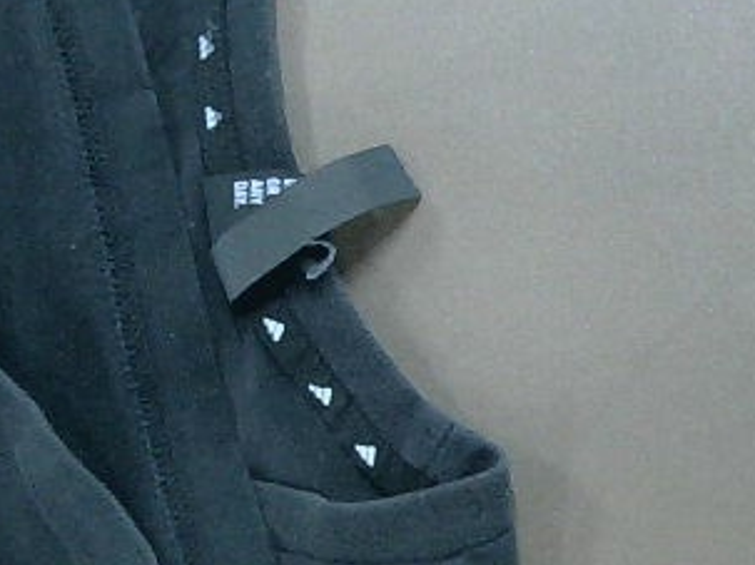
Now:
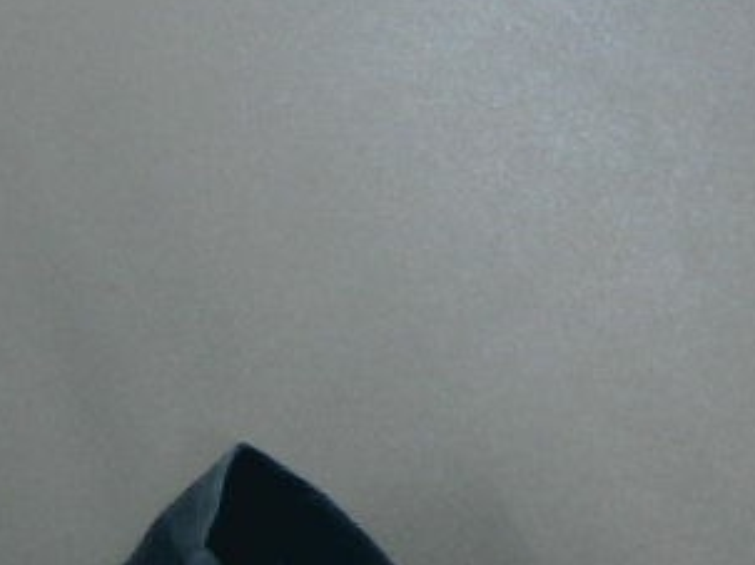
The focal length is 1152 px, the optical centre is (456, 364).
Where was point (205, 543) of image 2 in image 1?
out of view
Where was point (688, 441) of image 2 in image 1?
out of view
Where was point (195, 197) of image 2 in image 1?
out of view
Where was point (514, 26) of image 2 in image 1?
out of view
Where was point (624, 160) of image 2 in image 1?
out of view
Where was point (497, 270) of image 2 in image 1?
out of view
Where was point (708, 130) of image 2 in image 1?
out of view
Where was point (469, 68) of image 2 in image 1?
out of view
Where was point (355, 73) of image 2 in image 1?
out of view
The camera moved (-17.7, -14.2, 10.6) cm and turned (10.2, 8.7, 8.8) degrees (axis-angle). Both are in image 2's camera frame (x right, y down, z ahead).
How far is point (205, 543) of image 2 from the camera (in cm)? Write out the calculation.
Match in image 1: out of view, so can't triangulate
Estimated depth ~ 22.0 cm
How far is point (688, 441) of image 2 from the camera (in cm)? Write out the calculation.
Match in image 1: out of view, so can't triangulate
Estimated depth ~ 22.4 cm
